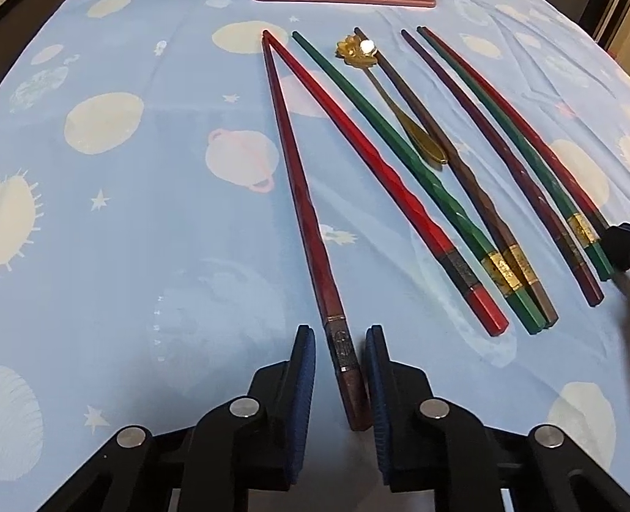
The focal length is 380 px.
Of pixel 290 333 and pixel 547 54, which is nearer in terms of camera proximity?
pixel 290 333

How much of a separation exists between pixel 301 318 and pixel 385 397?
54mm

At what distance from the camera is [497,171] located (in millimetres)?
180

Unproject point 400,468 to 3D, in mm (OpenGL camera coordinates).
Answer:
(16, -41, -63)

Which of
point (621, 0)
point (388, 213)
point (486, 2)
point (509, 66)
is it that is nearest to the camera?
point (388, 213)

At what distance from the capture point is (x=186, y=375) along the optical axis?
4.63 inches

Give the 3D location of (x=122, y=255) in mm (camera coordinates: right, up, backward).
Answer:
(-78, 0, -137)

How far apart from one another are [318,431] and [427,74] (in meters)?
0.218

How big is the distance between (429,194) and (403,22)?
0.634 feet

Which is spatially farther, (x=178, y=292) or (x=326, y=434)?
(x=178, y=292)

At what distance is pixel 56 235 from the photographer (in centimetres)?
13.8

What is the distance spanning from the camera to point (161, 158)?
0.163 meters

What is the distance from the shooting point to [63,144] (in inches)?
6.49

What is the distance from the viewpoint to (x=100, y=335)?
12.1cm

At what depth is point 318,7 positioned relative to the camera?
0.865 ft

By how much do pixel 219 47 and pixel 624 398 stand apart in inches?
12.01

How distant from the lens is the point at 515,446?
2.53 inches

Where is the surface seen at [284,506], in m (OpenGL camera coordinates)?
(-0.011, -0.078, -0.098)

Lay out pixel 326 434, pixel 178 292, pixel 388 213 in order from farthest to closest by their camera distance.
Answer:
1. pixel 388 213
2. pixel 178 292
3. pixel 326 434

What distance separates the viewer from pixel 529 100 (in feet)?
0.734

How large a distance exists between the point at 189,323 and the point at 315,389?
0.049 metres

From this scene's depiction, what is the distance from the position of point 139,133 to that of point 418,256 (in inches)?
5.83

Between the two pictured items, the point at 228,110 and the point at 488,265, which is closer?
the point at 488,265
